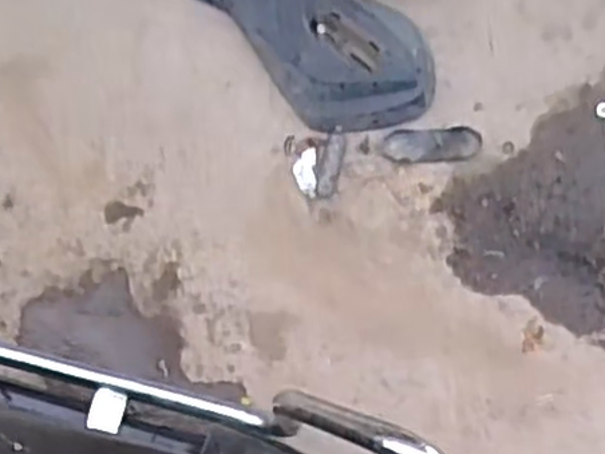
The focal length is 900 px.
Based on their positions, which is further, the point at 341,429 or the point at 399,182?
the point at 399,182

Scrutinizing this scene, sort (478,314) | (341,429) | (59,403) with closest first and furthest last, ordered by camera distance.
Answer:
(341,429) → (59,403) → (478,314)

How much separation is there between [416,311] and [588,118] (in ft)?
1.110

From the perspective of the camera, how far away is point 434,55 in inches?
49.43

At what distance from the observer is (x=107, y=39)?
1310 mm

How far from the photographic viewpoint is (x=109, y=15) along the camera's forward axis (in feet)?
4.333

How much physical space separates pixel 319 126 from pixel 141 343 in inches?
14.70

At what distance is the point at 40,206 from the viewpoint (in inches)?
49.53

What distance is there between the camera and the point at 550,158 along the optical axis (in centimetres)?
120.3

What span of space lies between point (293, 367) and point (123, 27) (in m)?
0.535

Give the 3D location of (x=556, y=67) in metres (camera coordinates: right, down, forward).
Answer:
(0.336, -0.208, 1.225)

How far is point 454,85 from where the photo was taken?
1237mm

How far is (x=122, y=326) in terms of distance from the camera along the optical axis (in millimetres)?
1205

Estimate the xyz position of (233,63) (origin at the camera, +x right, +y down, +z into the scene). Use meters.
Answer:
(-0.093, -0.219, 1.265)

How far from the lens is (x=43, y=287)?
1235mm

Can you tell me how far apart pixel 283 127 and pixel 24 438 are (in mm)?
867

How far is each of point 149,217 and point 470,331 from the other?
454 mm

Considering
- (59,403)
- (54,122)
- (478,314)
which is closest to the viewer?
(59,403)

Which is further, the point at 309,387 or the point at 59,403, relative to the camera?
the point at 309,387

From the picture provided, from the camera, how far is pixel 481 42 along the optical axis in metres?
1.238

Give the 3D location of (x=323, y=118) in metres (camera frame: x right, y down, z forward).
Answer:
(0.028, -0.141, 1.221)

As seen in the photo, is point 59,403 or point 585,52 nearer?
point 59,403

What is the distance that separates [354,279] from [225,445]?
0.554 metres
